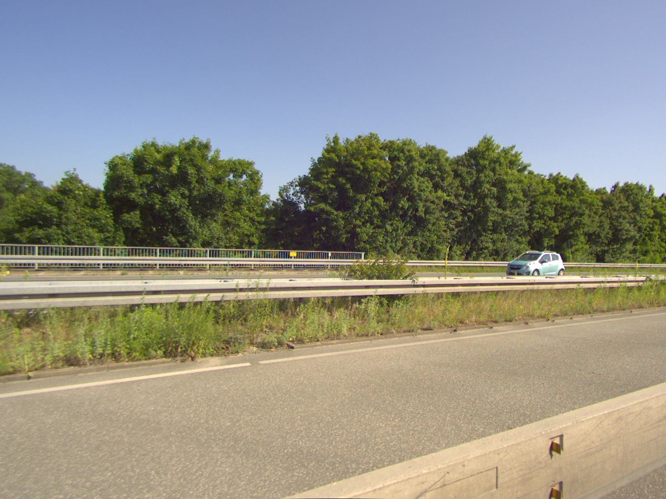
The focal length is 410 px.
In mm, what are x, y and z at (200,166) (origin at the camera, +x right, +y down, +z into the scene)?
(-7389, -4403, 22899)

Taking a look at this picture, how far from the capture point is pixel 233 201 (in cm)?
2723

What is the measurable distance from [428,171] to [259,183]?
1389 cm

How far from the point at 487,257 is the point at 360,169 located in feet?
47.8

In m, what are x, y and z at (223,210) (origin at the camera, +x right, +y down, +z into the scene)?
(-7.00, -2.39, 26.39)

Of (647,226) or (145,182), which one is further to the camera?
(647,226)

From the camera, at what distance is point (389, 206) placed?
35003 mm

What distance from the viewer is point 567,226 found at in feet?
138

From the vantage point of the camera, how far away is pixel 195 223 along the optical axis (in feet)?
74.6

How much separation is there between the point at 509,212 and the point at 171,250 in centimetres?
2672

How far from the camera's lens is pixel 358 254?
29832 mm

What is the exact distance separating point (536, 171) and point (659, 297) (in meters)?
30.5

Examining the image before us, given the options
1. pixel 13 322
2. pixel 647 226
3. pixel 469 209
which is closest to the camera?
pixel 13 322

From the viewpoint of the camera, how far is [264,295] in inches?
271

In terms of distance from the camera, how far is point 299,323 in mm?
7093

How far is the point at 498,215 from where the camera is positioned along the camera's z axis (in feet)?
111

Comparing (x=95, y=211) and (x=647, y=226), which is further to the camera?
(x=647, y=226)

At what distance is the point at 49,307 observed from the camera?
5.69 m

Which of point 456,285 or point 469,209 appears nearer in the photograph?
point 456,285

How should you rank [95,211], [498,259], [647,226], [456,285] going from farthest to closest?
[647,226], [498,259], [95,211], [456,285]

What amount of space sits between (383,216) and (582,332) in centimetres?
2566

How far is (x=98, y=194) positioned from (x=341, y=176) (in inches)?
569

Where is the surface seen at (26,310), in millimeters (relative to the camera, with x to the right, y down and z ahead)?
(-4166, 788, 5605)
